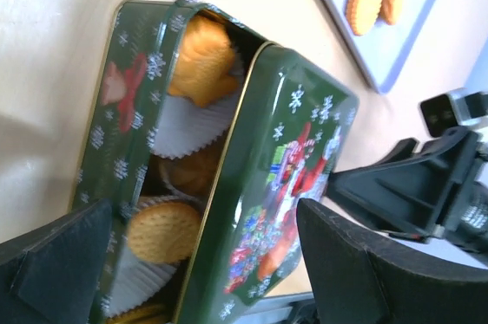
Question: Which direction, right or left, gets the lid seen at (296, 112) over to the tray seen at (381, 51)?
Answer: right

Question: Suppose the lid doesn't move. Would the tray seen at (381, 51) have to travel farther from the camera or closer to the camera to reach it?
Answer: closer

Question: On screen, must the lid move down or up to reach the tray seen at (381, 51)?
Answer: up

